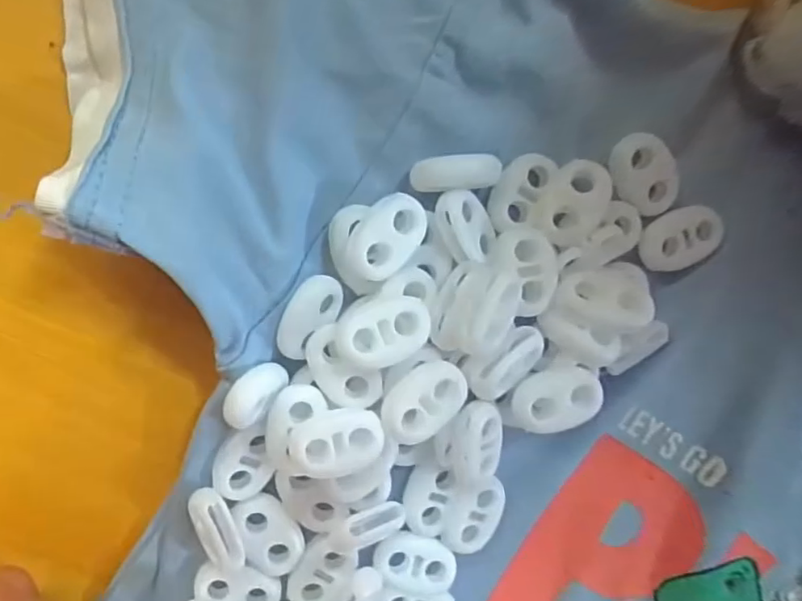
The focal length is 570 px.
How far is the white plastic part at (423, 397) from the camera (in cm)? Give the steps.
Edges: (388, 434), (458, 368)
Real size: about 2.3 cm
Size in pixels = sqrt((458 - 388)^2 + (434 - 368)^2) = 96 px
Depth = focal length * real size / size in pixels = 570 * 2.3 / 96 = 13.7 cm
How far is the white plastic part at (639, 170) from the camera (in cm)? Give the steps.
Edges: (643, 132), (643, 216)
Real size: about 2.2 cm
Size in pixels = 216 - 132 = 84 px
Depth = focal length * real size / size in pixels = 570 * 2.2 / 84 = 14.9 cm
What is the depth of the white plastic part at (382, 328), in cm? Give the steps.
Edges: (334, 332), (429, 332)
Real size: about 2.3 cm
Size in pixels = 429 - 334 = 95 px
Depth = focal length * real size / size in pixels = 570 * 2.3 / 95 = 13.8 cm
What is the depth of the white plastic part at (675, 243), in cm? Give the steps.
Edges: (639, 257), (722, 220)
Real size: about 2.4 cm
Size in pixels = sqrt((722 - 639)^2 + (257 - 220)^2) = 91 px
Depth = focal length * real size / size in pixels = 570 * 2.4 / 91 = 15.0 cm
